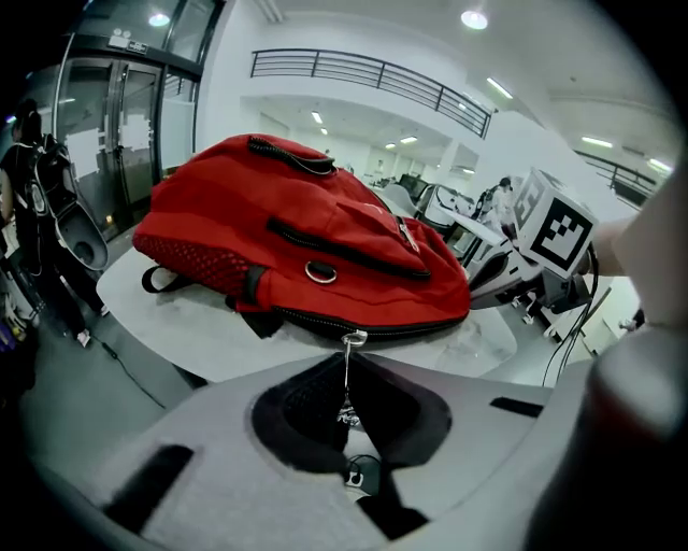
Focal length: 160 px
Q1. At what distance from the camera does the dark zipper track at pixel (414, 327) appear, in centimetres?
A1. 13.4 centimetres.

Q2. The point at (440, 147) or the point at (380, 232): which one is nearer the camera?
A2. The point at (380, 232).

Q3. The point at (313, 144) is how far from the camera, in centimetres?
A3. 377.4 centimetres.

